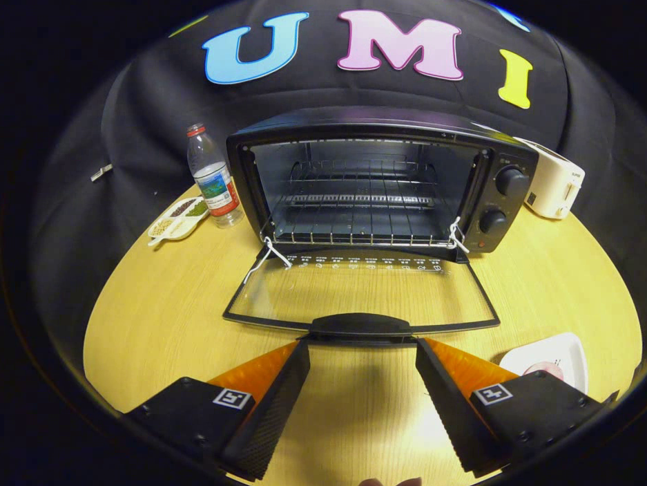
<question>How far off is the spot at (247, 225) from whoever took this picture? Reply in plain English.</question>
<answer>Looking through the camera, the spot at (247, 225) is about 15.9 inches away.</answer>
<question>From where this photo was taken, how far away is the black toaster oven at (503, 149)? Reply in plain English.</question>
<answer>The black toaster oven at (503, 149) has a depth from the camera of 5.7 inches.</answer>
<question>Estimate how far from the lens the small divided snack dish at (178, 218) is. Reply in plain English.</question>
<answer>In camera coordinates, the small divided snack dish at (178, 218) has a depth of 17.6 inches.</answer>
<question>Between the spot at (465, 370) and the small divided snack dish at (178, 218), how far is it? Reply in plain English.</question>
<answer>A straight line from the small divided snack dish at (178, 218) to the spot at (465, 370) would be 22.9 inches long.</answer>
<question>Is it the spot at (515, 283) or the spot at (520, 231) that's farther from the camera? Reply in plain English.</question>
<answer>Of the spot at (515, 283) and the spot at (520, 231), the one sitting further away is the spot at (520, 231).</answer>
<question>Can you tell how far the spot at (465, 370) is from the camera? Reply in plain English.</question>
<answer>The camera is separated from the spot at (465, 370) by 3.1 inches.</answer>
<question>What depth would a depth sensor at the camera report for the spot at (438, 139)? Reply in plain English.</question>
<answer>The spot at (438, 139) is at a depth of 6.2 inches.</answer>
